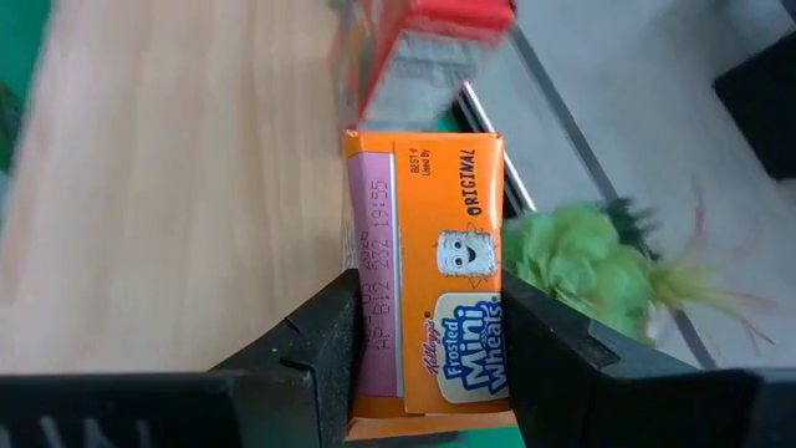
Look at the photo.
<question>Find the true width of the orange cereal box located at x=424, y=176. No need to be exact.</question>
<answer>~32 millimeters</answer>
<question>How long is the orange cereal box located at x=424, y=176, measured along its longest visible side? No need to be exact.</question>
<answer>~63 millimeters</answer>
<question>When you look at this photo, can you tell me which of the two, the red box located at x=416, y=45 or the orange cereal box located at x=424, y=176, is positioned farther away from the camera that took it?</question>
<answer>The red box</answer>
